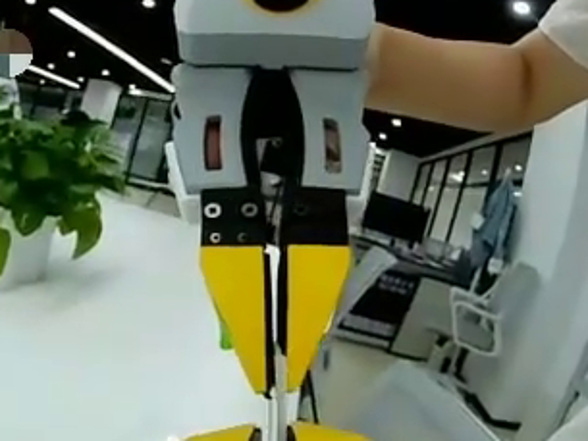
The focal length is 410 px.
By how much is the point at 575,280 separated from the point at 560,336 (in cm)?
29.8

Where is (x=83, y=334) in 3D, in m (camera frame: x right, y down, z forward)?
(-0.289, 0.154, 0.491)

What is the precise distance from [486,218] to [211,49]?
9.658ft

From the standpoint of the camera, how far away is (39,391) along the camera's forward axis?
0.331m

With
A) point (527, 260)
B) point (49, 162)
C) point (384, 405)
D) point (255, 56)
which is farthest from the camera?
point (527, 260)

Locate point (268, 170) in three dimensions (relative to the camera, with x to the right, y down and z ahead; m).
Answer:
(-0.010, -0.020, 0.157)

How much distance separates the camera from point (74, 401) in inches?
13.51

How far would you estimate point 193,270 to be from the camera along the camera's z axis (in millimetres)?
1000

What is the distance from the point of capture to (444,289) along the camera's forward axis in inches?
108.17

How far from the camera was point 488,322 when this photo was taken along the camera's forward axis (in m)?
2.257

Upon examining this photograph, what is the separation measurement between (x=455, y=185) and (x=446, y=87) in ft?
16.087

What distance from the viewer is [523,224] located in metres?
2.470

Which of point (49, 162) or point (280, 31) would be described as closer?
point (280, 31)

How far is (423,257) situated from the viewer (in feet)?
10.364

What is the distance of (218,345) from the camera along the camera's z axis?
604 millimetres

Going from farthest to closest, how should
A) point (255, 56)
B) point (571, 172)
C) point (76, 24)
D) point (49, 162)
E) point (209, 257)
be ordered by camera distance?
point (76, 24) > point (571, 172) > point (49, 162) > point (255, 56) > point (209, 257)

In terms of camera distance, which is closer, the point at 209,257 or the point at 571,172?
the point at 209,257

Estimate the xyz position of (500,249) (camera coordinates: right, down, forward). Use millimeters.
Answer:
(1441, 181, 2572)

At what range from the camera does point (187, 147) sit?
0.141 m

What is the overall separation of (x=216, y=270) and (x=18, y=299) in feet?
1.845

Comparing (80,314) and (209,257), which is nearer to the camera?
(209,257)

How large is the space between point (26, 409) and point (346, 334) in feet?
9.368

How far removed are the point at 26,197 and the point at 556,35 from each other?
0.696 metres
